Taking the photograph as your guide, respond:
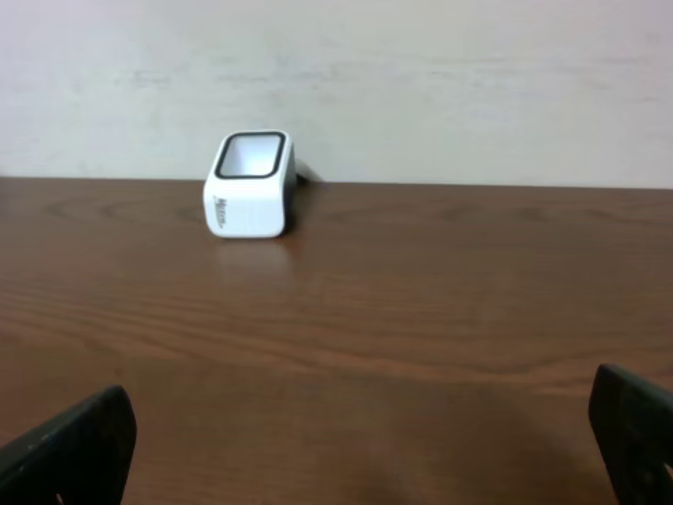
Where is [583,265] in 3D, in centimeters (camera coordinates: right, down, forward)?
(23.0, 1.2, 41.5)

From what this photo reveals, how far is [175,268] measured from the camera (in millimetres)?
461

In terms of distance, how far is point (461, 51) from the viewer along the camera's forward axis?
50.4 cm

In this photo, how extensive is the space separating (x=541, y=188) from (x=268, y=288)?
0.37 metres

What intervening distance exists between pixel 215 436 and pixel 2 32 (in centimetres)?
63.5

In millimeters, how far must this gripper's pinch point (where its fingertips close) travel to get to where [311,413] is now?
216

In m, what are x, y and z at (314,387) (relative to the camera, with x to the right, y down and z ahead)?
(-0.015, 0.094, 0.316)

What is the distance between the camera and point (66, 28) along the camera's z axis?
0.59 metres

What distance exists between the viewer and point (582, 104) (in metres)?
0.51

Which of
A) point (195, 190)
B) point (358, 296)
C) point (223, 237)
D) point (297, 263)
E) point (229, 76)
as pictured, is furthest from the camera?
point (195, 190)

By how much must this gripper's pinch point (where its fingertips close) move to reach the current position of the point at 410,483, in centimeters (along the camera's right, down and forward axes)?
(3.9, 9.4, 15.7)

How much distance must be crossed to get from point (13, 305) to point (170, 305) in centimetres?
15.3

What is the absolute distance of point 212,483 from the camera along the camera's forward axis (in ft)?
0.86

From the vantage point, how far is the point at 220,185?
0.48 meters

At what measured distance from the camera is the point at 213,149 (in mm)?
633

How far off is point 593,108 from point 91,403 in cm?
57.0

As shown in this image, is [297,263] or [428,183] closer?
[297,263]

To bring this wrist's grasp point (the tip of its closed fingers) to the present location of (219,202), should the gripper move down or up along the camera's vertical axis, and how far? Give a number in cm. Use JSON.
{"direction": "up", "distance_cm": 8.7}

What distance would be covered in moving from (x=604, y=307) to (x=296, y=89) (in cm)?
41.8

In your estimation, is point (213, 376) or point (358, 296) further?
point (358, 296)

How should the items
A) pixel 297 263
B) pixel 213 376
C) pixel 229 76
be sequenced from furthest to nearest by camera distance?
pixel 229 76 → pixel 297 263 → pixel 213 376

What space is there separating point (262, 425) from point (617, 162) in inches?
19.65

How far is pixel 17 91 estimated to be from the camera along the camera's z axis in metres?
0.65

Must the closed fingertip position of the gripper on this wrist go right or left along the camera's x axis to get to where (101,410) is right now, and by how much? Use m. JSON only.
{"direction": "left", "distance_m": 0.048}

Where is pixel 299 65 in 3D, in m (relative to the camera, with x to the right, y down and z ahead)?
(-0.045, -0.227, 0.550)

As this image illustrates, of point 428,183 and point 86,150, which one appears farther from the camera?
point 86,150

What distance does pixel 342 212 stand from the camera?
54.4cm
